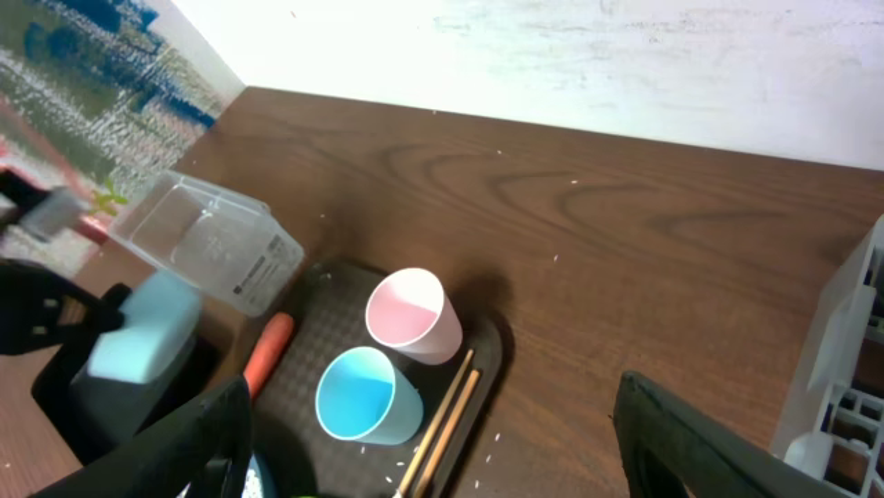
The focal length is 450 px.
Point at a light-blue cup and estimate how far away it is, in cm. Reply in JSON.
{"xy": [369, 406], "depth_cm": 42.1}
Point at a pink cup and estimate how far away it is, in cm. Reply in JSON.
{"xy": [412, 323], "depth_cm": 43.0}
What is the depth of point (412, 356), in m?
0.425
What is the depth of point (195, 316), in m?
0.455
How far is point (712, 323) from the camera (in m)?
0.378
